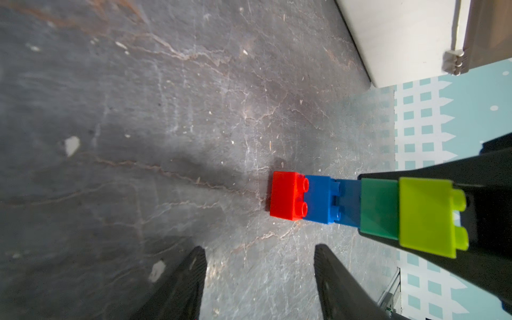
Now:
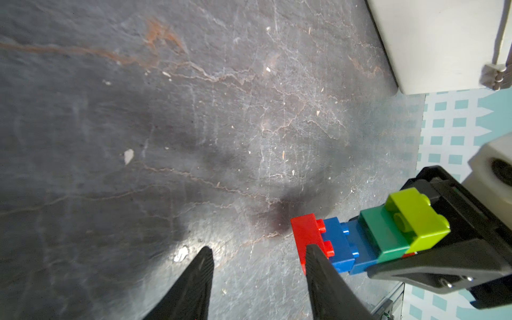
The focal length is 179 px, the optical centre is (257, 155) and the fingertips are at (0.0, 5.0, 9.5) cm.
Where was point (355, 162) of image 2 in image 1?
[342, 153]
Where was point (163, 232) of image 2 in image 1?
[129, 244]
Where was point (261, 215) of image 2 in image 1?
[252, 213]
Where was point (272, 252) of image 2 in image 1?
[269, 255]
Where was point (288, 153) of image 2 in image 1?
[275, 143]
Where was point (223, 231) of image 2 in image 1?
[208, 236]
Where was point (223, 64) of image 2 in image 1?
[193, 41]
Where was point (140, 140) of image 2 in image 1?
[88, 124]
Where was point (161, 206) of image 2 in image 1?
[124, 210]
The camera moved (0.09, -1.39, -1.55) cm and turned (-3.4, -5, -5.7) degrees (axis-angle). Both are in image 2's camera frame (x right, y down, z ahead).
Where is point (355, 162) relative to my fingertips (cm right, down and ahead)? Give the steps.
Same point in image 1: (342, 153)
Lens distortion: small
With the camera's turn undone = (342, 153) rotated by (3.4, 5, 5.7) degrees = (362, 152)
Parallax in y = 152 - 162 = -10 px
Pixels from centre = 152 - 155 = -3 px
Depth = (focal length * move down - pixels from centre * move ahead) / parallax = (179 * (-1.39) - (-3) * (-1.55)) / (-10) = (-248.81 - 4.65) / (-10) = -253.46 / (-10) = 25.3 cm
Right of the camera = (x - centre x) * depth / focal length = (355 - 257) * 25.3 / 179 = 13.9 cm
Down from the camera = (y - centre y) * depth / focal length = (162 - 155) * 25.3 / 179 = 1.0 cm
From the fingertips = (right, down, depth) - fingertips = (13.9, 1.0, 25.3) - (0.0, 5.0, 9.5) = (13.9, -4.0, 15.8) cm
Between the fingers? no
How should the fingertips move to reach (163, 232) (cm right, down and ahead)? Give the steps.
Same point in image 1: (129, 244)
Lens distortion: small
With the camera's turn undone = (129, 244) rotated by (3.4, 5, 5.7) degrees = (147, 215)
Parallax in y = 215 - 232 = -17 px
Pixels from centre = 215 - 155 = 60 px
Depth = (focal length * move down - pixels from centre * move ahead) / parallax = (179 * (-1.39) - 60 * (-1.55)) / (-17) = (-248.81 - (-93)) / (-17) = -155.81 / (-17) = 9.2 cm
Right of the camera ≈ -4.8 cm
Down from the camera ≈ 3.7 cm
From the fingertips = (right, down, depth) - fingertips = (-4.8, 3.7, 9.2) - (0.0, 5.0, 9.5) = (-4.8, -1.3, -0.3) cm
Between the fingers? maybe
